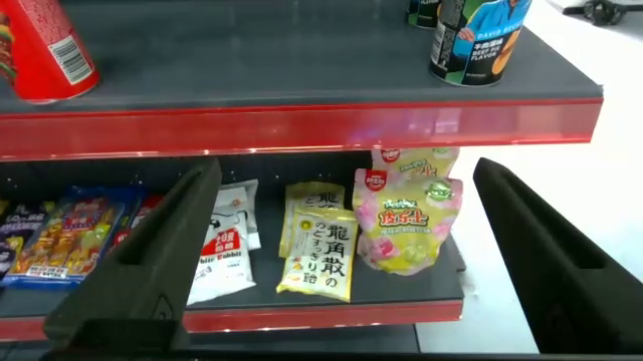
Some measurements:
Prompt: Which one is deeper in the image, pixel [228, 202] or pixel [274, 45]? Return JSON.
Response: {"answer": "pixel [228, 202]"}

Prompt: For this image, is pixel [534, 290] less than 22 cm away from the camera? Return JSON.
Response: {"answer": true}

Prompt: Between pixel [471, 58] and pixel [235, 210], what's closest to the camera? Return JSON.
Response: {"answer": "pixel [471, 58]"}

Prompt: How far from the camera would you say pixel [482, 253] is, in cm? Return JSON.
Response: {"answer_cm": 129.1}

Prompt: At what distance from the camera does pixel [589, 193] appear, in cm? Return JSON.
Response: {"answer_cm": 153.5}

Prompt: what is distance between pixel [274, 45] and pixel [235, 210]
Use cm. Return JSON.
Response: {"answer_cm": 41.3}

